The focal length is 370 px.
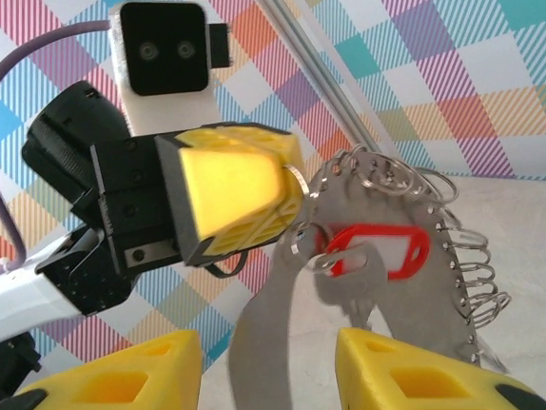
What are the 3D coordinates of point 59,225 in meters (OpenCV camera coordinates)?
(-0.417, 0.041, 0.713)

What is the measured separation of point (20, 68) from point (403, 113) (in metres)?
0.749

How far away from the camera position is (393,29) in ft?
2.171

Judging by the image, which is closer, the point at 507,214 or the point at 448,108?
the point at 507,214

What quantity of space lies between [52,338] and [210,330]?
0.326 m

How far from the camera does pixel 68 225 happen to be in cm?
72.0

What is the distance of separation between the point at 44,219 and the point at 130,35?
658mm

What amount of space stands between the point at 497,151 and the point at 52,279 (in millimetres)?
717

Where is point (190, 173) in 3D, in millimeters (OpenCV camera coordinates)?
(-29, -11, 129)

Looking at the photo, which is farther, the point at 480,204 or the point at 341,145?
the point at 341,145

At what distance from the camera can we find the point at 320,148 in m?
0.928

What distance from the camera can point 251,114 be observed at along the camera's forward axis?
33.24 inches

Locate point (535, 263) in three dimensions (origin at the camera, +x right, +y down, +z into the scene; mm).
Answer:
(362, 82, 523)

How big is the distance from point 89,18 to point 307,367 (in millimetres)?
750

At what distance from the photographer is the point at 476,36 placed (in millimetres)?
560

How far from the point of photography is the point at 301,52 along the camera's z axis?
2.825 ft

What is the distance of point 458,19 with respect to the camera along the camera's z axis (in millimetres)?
560

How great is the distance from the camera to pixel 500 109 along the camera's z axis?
0.618m

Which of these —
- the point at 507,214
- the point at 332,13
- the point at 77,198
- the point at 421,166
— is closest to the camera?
the point at 77,198

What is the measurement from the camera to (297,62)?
0.875 meters

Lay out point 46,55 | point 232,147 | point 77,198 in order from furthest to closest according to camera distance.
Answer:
point 46,55, point 77,198, point 232,147

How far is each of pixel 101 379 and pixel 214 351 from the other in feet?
2.843

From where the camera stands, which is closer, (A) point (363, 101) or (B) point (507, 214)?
(B) point (507, 214)
